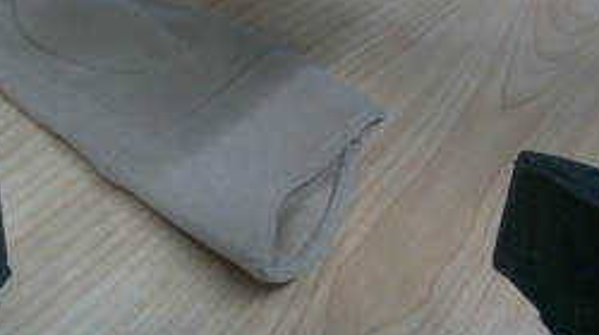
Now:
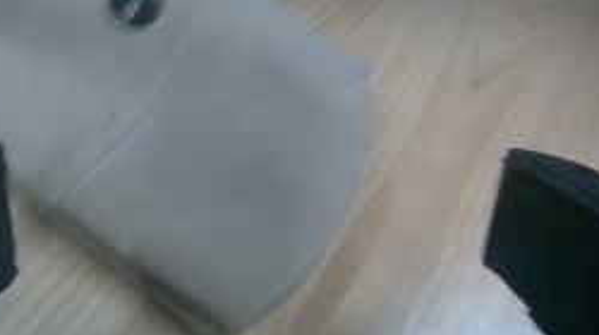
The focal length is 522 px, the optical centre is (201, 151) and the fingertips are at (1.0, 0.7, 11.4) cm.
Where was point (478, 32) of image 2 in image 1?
[508, 67]
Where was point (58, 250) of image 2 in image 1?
[120, 200]
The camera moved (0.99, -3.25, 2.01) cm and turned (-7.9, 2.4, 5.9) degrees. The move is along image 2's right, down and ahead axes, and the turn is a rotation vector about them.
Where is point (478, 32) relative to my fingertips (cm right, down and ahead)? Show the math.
In image 1: (508, 67)
Lens distortion: small
Without the rotation = (508, 67) rotated by (7.9, -2.4, -5.9) degrees = (476, -37)
Shift in y = -37 - 32 = -69 px
Pixels from centre = -37 - 151 = -188 px
Depth = (focal length * move down - pixels from centre * move ahead) / shift = (522 * (-3.25) - (-188) * 2.01) / (-69) = (-1696.5 - (-377.88)) / (-69) = -1318.62 / (-69) = 19.1 cm
Right of the camera = (x - centre x) * depth / focal length = (478 - 201) * 19.1 / 522 = 10.1 cm
Down from the camera = (y - centre y) * depth / focal length = (32 - 151) * 19.1 / 522 = -4.4 cm
From the fingertips = (right, down, depth) - fingertips = (10.1, -4.4, 19.1) - (1.0, 0.7, 11.4) = (9.1, -5.1, 7.7) cm
Between the fingers? no
